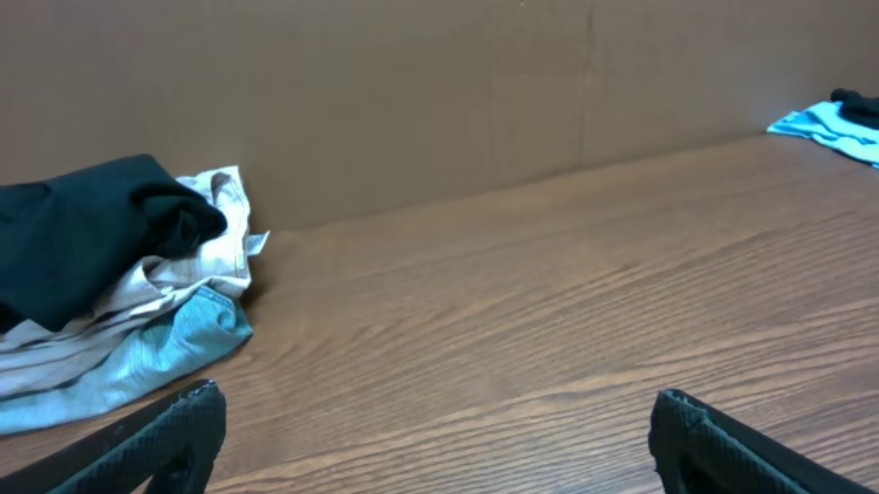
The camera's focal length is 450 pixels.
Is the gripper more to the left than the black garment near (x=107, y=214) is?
no

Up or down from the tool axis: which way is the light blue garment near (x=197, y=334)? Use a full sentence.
For pointing at the light blue garment near (x=197, y=334), the required vertical shift in the gripper's frame is down.

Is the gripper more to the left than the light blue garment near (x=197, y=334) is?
no

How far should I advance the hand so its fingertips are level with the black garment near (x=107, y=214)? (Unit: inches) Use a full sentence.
Along the gripper's pointing direction, the black garment near (x=107, y=214) lies ahead of the fingertips by 9.1 in.

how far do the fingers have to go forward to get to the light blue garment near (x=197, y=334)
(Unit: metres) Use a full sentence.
The axial distance from the jaws to the light blue garment near (x=197, y=334) is 0.219 m.

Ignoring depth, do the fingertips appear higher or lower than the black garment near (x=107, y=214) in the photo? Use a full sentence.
In the photo, the fingertips appear lower than the black garment near (x=107, y=214).

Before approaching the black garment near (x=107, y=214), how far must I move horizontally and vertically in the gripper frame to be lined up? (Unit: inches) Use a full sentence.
The in-plane displacement from the gripper axis to the black garment near (x=107, y=214) amounts to 9.6 in left and 1.9 in down.

